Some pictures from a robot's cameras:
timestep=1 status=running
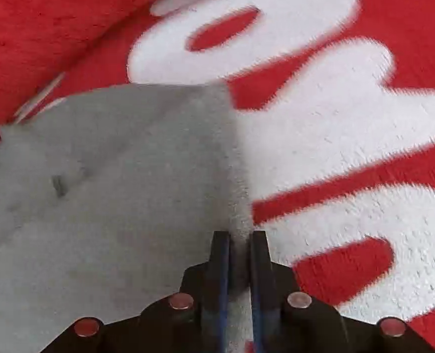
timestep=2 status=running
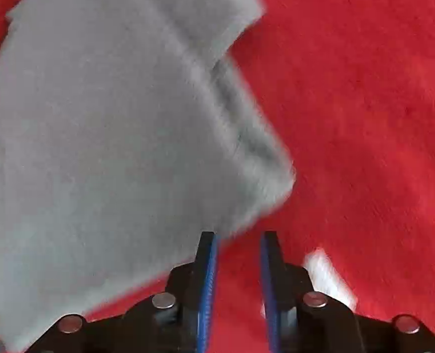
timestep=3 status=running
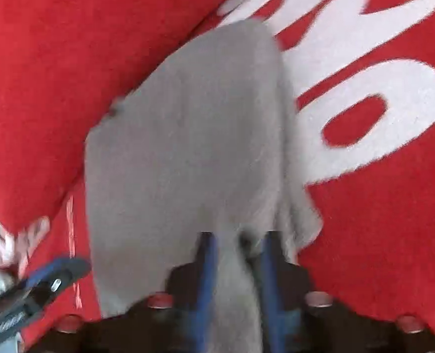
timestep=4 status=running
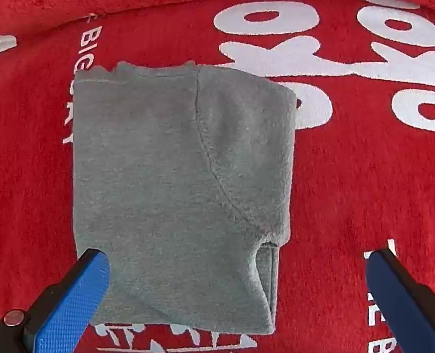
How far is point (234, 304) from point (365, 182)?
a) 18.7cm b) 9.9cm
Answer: a
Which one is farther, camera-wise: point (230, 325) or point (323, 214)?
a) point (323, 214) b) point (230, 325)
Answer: a
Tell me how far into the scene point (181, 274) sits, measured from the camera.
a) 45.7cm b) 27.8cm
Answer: b
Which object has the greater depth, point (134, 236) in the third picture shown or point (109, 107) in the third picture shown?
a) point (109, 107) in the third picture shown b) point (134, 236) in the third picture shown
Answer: a
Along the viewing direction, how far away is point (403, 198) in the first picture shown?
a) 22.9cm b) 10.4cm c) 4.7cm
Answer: b
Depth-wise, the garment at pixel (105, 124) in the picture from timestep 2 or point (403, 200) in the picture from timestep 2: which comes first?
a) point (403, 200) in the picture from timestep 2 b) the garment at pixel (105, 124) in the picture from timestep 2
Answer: a
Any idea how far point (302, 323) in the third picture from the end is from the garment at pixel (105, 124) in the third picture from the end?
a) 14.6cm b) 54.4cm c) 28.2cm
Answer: a
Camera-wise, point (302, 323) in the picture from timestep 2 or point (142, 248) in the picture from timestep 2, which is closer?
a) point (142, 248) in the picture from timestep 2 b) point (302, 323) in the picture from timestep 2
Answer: b
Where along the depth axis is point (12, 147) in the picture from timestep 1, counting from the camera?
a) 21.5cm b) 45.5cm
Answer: a
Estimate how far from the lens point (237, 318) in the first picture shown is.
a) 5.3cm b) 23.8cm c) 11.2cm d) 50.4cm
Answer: c
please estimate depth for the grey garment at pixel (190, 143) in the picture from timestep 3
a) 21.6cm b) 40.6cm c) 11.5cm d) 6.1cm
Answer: a
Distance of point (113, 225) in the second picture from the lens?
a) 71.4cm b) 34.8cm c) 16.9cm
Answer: c
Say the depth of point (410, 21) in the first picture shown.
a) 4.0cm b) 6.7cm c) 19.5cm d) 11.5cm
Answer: d
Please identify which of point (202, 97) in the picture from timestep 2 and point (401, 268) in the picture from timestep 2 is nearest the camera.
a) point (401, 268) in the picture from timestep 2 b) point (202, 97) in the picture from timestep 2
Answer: a
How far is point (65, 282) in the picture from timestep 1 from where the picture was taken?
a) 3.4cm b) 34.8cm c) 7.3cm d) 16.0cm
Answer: d
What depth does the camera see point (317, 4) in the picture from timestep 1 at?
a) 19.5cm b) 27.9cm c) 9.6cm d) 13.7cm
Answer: d
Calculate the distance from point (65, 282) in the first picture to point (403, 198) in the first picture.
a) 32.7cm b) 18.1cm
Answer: b
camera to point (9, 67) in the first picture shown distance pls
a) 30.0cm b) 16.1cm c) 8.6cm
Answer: b
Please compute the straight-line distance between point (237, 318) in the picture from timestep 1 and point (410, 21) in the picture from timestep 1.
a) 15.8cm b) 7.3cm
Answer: a
